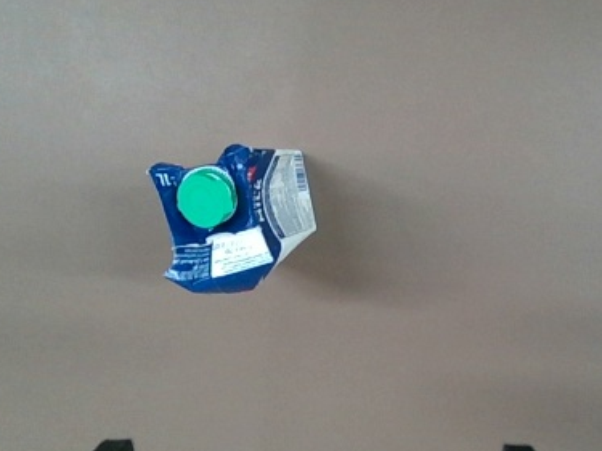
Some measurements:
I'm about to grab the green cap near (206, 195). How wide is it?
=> 3.3 centimeters
